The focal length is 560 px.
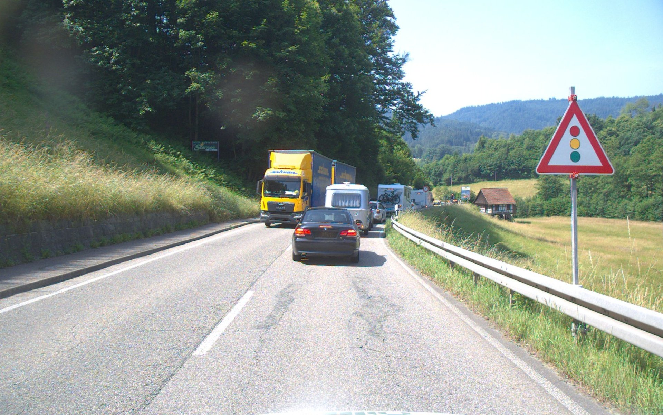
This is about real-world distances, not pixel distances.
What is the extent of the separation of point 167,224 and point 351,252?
11363 mm

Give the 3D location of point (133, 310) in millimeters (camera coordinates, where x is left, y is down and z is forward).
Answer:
(2839, 1407, 7781)

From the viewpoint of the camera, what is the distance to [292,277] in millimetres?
11348

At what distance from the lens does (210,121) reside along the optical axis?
156 ft

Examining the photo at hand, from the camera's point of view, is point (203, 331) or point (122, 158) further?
point (122, 158)

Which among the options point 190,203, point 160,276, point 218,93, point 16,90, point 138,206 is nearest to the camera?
point 160,276

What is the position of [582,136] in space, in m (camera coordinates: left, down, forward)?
(-2.48, -0.65, 5.65)

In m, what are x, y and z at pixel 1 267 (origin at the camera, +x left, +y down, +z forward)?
(6.69, 1.21, 11.11)

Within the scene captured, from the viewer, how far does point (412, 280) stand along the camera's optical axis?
11363mm

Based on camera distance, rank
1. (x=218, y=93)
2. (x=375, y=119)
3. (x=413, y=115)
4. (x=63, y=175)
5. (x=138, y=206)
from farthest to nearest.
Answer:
(x=413, y=115) > (x=375, y=119) > (x=218, y=93) > (x=138, y=206) > (x=63, y=175)

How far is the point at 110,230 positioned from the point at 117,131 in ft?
78.1

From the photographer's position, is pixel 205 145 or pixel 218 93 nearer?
pixel 218 93

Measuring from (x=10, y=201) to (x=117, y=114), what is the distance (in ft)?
101

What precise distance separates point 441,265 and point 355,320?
498cm

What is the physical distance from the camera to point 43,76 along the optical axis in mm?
41731

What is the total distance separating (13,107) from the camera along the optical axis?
30648 millimetres

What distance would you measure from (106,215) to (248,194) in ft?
82.0

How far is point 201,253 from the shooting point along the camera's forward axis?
628 inches

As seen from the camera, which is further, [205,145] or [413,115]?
[413,115]

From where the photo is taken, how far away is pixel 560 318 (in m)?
6.42

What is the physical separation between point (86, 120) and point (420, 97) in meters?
50.9

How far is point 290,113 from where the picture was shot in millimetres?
46372

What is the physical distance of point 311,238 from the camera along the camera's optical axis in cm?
1365
